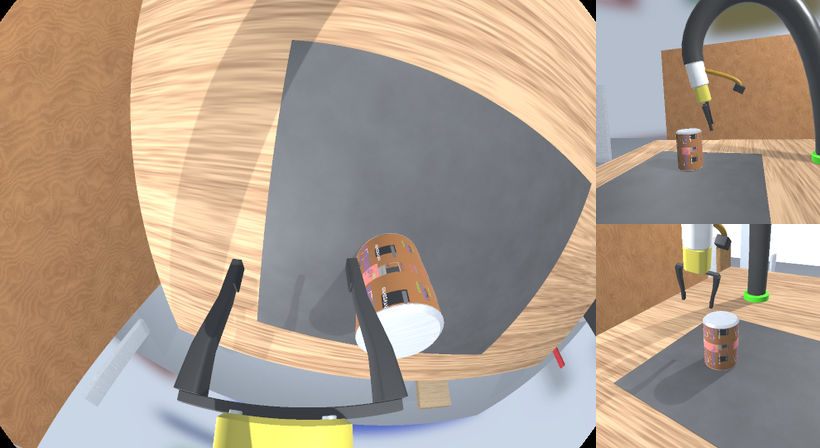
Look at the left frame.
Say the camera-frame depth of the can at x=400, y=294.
14.6 centimeters.
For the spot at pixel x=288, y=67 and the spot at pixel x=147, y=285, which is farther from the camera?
The spot at pixel x=147, y=285.
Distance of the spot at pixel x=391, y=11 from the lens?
12.7 centimeters.
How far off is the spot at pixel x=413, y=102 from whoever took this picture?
16.5 centimeters.
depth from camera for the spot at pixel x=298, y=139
20.4 centimeters.
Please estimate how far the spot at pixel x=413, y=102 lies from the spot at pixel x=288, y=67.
11.9 centimeters.
